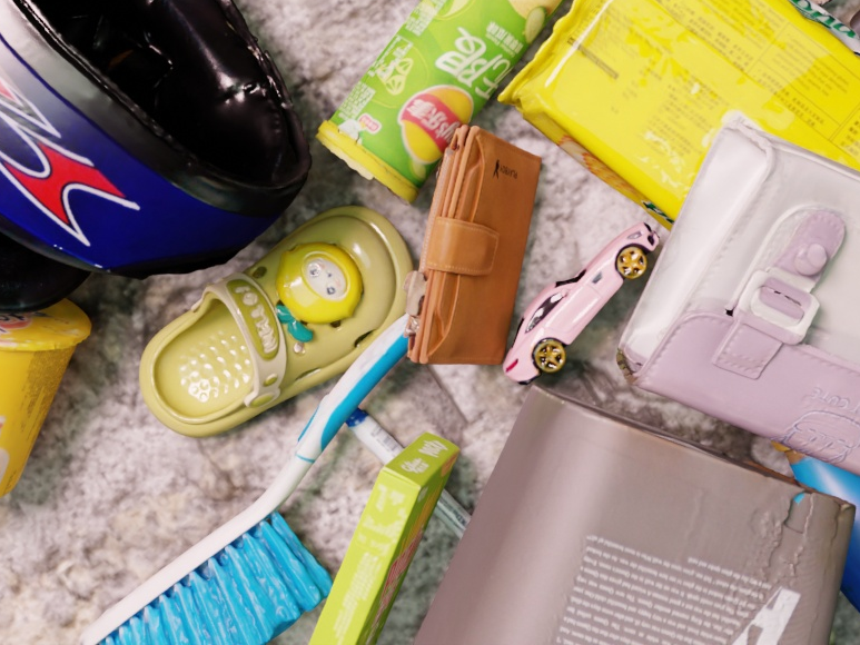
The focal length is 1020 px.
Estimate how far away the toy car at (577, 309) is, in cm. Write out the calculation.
Edges: (644, 223), (508, 378)
Real size: about 12.2 cm
Size in pixels = sqrt((644 - 508)^2 + (378 - 223)^2) = 206 px
Depth = focal length * real size / size in pixels = 1020 * 12.2 / 206 = 60.4 cm
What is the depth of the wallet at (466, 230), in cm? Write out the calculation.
Edges: (491, 133), (446, 364)
Real size: about 13.5 cm
Size in pixels = sqrt((491 - 446)^2 + (364 - 133)^2) = 235 px
Depth = focal length * real size / size in pixels = 1020 * 13.5 / 235 = 58.6 cm
